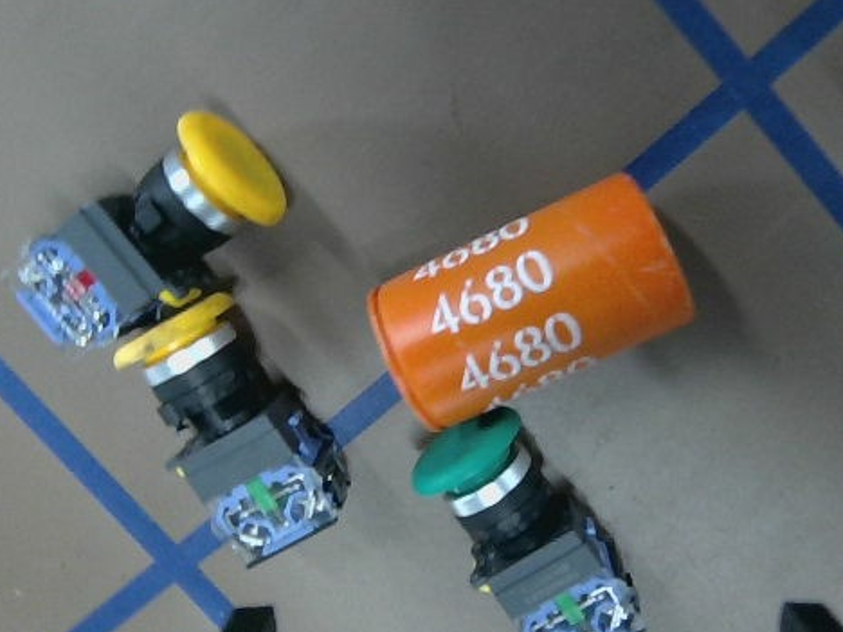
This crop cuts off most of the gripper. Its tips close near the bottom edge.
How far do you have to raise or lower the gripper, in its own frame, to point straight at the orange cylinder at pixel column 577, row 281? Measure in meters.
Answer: Up by 0.061 meters
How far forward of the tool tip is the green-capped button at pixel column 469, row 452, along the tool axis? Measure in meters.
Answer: 0.080 meters
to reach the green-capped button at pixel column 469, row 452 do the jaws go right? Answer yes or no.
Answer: No
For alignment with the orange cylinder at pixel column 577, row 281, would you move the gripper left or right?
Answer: Right
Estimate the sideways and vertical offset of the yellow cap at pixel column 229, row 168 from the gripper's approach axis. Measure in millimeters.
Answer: Left by 77 millimeters and up by 91 millimeters
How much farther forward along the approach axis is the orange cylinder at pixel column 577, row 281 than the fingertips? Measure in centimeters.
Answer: 6.0 centimeters
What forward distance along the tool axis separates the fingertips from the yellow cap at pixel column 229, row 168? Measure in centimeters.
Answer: 7.7 centimeters
